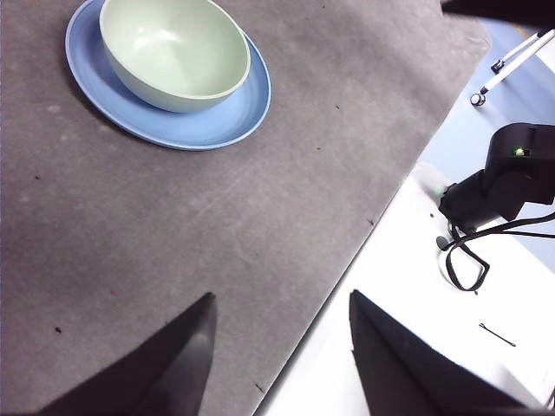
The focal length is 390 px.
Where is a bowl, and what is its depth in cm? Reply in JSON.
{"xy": [178, 52], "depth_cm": 43.0}
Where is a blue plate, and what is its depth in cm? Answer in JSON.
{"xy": [218, 126], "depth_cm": 41.2}
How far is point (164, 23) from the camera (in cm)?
42.9
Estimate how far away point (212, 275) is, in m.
0.346
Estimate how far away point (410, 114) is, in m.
0.576
